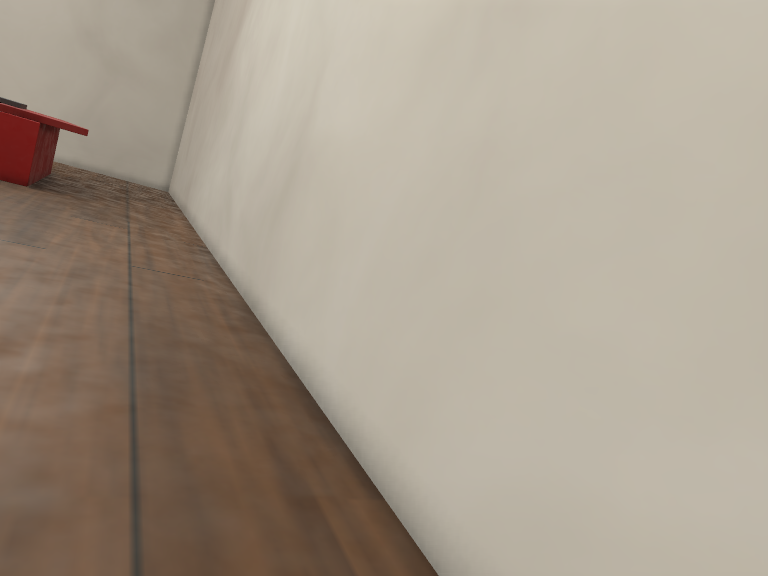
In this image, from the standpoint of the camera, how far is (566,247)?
0.320 meters

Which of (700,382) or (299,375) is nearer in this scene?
(700,382)

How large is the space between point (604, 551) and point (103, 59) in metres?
2.846

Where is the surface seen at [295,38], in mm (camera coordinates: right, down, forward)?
(-169, -478, 1013)

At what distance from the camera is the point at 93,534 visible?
303 millimetres

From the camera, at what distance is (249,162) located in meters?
1.150

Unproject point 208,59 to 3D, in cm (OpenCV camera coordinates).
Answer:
(-76.1, -99.1, 229.5)

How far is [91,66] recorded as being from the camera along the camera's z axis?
2.425m

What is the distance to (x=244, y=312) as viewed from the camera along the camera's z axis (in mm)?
872

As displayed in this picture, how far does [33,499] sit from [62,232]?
87.8 cm

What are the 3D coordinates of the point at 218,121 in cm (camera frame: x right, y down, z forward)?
(-52.3, -52.6, 167.2)

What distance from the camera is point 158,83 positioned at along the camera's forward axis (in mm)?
2555

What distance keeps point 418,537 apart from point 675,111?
1.057ft

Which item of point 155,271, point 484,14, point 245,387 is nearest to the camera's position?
point 484,14

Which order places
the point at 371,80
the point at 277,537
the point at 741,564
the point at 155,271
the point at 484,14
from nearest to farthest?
the point at 741,564 → the point at 277,537 → the point at 484,14 → the point at 371,80 → the point at 155,271

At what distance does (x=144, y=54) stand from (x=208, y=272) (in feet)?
6.328

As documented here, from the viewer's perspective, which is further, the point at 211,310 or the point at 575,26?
the point at 211,310

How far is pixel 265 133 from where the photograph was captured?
3.521ft

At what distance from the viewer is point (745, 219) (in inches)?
9.19

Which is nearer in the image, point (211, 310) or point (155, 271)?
point (211, 310)

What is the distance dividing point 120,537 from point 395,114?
0.449 m

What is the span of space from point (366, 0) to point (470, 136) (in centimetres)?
39.5

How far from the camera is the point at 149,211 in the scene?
1748 mm
